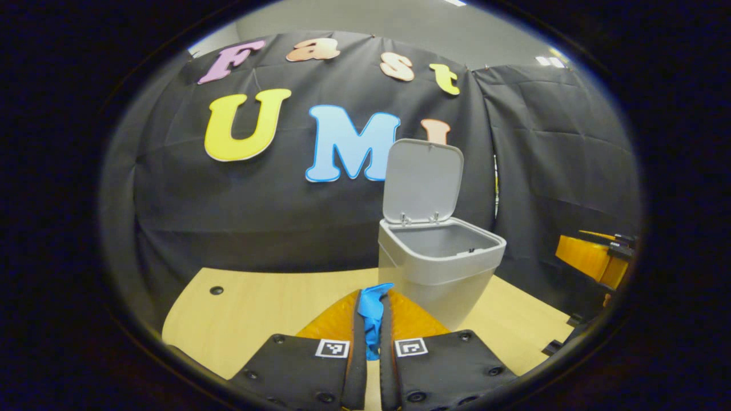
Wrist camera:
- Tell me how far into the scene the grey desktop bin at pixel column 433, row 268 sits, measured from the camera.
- Approximately 8.9 inches.
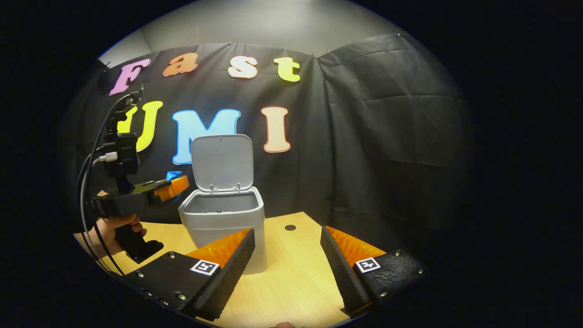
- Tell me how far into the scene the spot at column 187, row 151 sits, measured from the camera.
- Approximately 22.2 inches.
